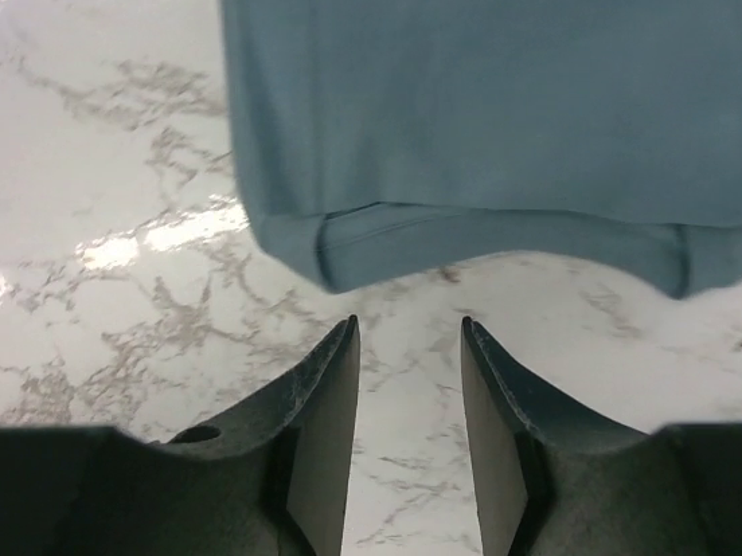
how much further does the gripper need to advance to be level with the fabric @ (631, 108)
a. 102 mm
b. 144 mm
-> a
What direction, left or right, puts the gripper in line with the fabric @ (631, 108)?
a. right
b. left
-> a
